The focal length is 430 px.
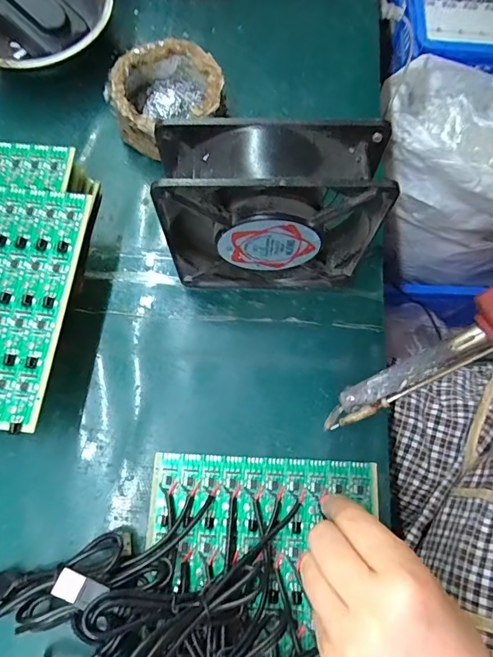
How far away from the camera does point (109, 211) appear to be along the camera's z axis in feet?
1.082

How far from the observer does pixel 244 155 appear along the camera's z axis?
207mm

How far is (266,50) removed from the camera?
0.365 m

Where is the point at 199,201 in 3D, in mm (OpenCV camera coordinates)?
(-23, -63, 213)

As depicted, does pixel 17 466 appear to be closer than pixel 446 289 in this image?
Yes

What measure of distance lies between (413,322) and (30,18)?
801mm

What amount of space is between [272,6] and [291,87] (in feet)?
0.290

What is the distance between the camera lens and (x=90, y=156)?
339 millimetres

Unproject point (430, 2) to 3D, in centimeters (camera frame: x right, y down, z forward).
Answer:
(44.4, -78.7, 103.1)

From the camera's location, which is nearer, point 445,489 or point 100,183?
point 100,183

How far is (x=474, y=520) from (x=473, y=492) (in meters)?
0.024

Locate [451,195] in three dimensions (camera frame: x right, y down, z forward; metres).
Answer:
(0.353, -0.228, 0.735)

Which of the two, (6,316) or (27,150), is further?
(27,150)

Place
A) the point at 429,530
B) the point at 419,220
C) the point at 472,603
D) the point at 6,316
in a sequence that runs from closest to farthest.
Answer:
the point at 6,316 < the point at 472,603 < the point at 429,530 < the point at 419,220

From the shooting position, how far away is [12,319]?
0.849ft

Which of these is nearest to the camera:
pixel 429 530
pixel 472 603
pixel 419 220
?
pixel 472 603

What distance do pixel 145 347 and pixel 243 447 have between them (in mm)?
96

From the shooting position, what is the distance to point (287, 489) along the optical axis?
0.271 m

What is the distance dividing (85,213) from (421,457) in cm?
33.8

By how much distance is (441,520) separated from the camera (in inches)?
14.14

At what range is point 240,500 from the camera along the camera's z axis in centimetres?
27.0

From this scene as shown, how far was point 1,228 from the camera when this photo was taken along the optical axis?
0.900ft

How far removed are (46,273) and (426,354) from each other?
228 mm
